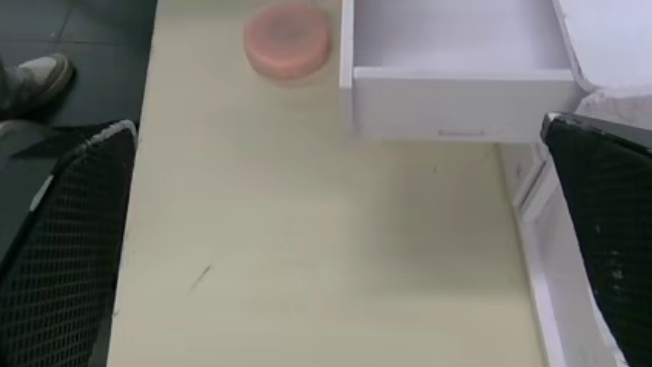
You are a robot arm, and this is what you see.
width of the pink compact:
2.0 in
